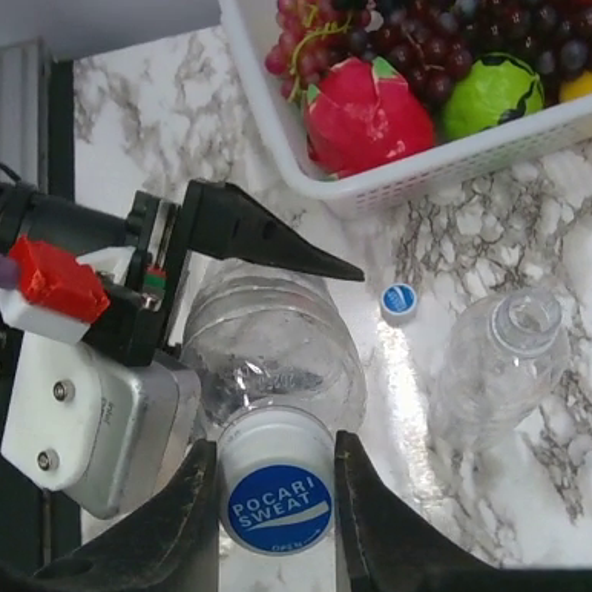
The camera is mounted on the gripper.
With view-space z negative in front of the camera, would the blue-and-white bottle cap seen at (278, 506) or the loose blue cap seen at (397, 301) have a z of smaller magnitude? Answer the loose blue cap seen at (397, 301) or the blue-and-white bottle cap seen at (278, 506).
The blue-and-white bottle cap
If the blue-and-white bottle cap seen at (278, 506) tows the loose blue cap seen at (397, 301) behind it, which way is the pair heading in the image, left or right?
Left
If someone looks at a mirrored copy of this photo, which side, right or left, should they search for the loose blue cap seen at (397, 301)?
Left
